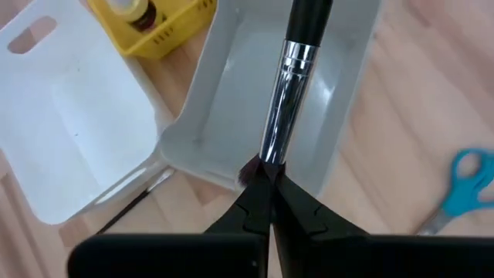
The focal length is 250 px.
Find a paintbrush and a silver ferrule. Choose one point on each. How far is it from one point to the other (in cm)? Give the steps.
Paintbrush: at (292, 69), depth ≈ 8.5 cm
Silver ferrule: at (268, 154), depth ≈ 10.0 cm
Difference in the image plane ≈ 3.1 cm
Depth difference = 10.0 - 8.5 = 1.5 cm
Total distance = √(difference in the image plane² + depth difference²) = √(3.1² + 1.5²) = 3.4 cm
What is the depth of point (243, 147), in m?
0.28
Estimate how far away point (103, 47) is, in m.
0.31
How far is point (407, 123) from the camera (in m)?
0.25
